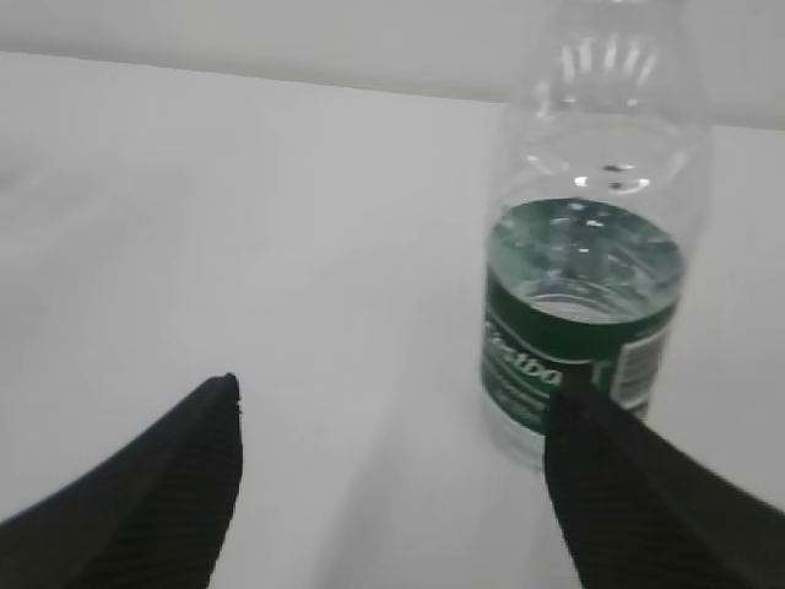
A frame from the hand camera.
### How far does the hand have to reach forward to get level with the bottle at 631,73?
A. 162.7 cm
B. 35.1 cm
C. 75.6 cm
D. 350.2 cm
B

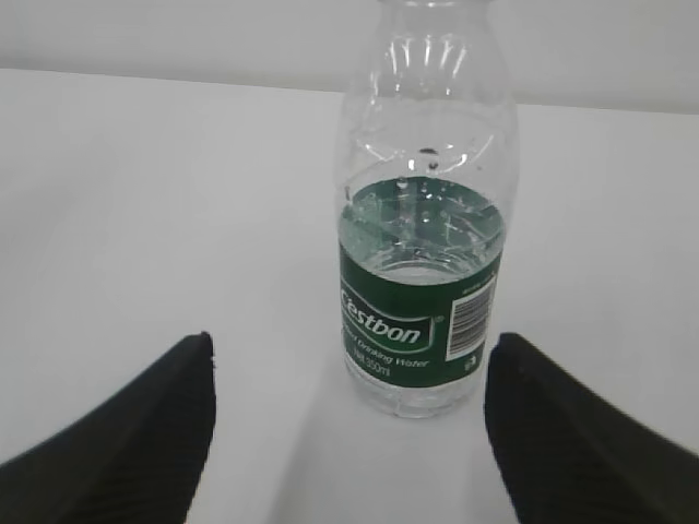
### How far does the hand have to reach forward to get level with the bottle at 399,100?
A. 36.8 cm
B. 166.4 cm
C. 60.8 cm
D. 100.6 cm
A

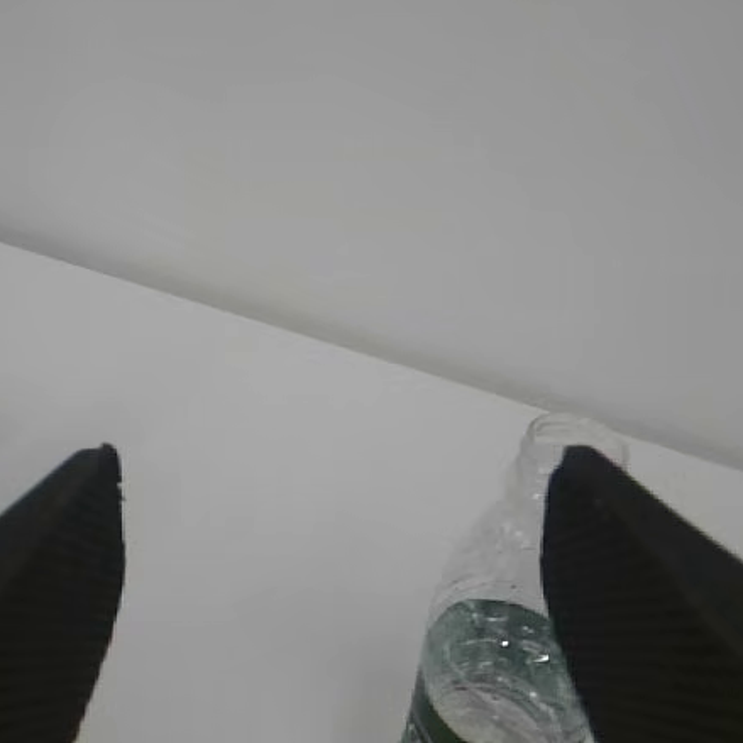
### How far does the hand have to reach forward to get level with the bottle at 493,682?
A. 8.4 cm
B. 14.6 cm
A

